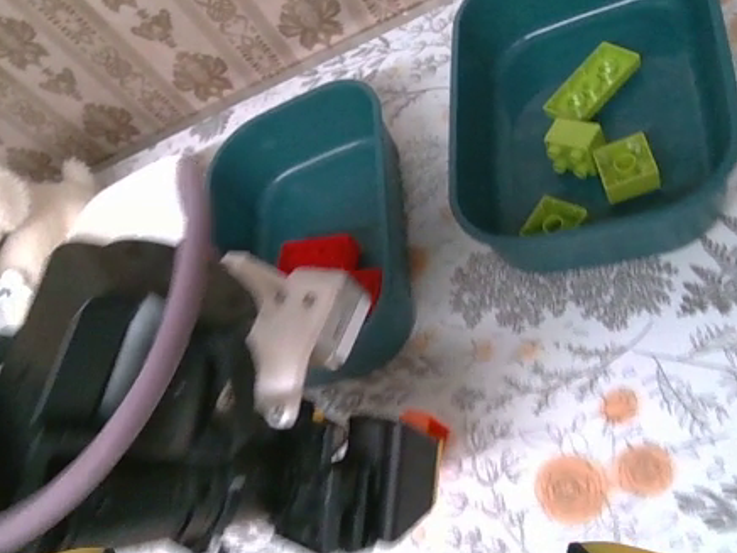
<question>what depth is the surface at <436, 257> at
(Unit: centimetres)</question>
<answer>49.4 centimetres</answer>
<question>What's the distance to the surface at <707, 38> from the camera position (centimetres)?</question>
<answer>41.8 centimetres</answer>
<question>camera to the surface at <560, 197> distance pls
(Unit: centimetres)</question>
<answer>46.2 centimetres</answer>
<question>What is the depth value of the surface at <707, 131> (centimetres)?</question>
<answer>43.0 centimetres</answer>
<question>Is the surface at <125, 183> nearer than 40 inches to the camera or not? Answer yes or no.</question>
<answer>yes</answer>
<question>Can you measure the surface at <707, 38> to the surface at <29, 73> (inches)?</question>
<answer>25.8 inches</answer>
